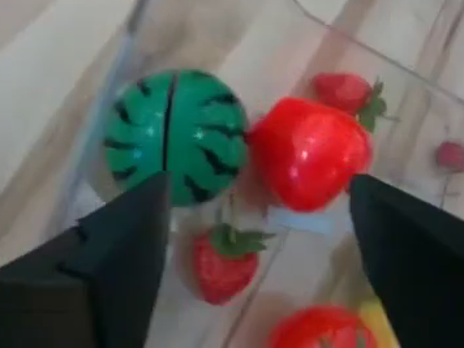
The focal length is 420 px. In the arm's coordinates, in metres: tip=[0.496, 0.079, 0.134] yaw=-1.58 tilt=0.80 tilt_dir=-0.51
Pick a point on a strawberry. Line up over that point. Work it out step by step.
Strawberry: pixel (227, 248)
Going straight down, the gripper lands at: (142, 224)
Error right in the picture ≈ 0.034 m
Error up in the picture ≈ -0.011 m
Picture right, in the arm's axes = (cos(yaw), sin(yaw)) = (cos(-1.58), sin(-1.58)) = (-0.009, -1.000)
Picture up, in the arm's axes = (-sin(yaw), cos(yaw)) = (1.000, -0.009)
Move = error right × picture right + error up × picture up = 0.034 × (-0.009, -1.000) + (-0.011) × (1.000, -0.009) = (-0.011, -0.034) m
Target = tip + move = (0.496, 0.079) + (-0.011, -0.034) = (0.485, 0.045) m
Length of the move = √((-0.011)² + (-0.034)²) = 0.036 m
Lined up already (within 0.02 m)? 0.036 ≥ 0.02, so no
